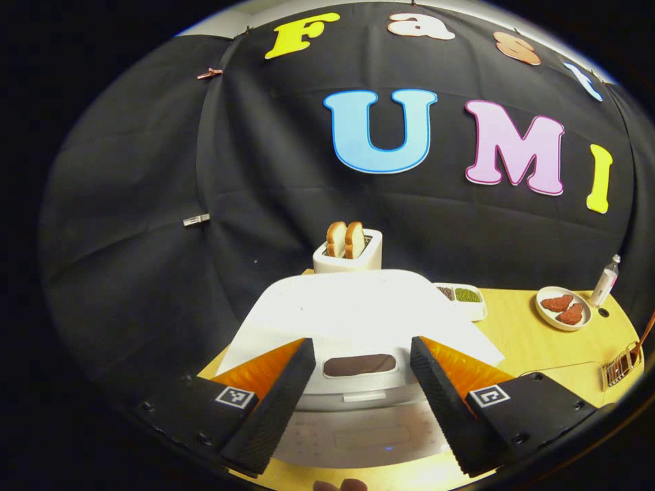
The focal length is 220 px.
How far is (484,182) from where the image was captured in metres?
0.459

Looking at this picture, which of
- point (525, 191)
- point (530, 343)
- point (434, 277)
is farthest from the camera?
point (434, 277)

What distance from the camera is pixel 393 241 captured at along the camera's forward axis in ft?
2.069

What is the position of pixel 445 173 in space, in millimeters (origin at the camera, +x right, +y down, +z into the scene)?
(313, -226, 497)

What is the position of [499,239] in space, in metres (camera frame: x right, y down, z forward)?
(0.499, -0.025, 0.494)

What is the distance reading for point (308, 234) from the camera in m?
0.727

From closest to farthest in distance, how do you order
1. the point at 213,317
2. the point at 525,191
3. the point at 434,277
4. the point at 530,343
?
1. the point at 530,343
2. the point at 525,191
3. the point at 434,277
4. the point at 213,317

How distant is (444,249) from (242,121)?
83.6 centimetres

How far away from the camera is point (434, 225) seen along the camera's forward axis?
562 mm

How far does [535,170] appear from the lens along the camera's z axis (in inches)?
14.58

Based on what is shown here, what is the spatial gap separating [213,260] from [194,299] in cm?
19.1

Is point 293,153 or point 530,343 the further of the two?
point 293,153

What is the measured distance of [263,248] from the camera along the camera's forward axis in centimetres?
80.6

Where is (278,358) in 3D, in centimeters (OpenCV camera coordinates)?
(-3.4, 8.1, 12.1)

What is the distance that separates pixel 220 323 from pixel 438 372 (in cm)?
94.0

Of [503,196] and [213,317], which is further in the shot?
[213,317]

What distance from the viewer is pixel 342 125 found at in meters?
0.542

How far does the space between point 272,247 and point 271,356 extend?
2.284 ft

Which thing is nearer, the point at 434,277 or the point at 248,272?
the point at 434,277

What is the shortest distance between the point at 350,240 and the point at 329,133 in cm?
38.5

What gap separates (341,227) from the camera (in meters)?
0.475

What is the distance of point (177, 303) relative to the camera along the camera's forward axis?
2.093 feet

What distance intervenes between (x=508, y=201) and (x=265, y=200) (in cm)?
77.5
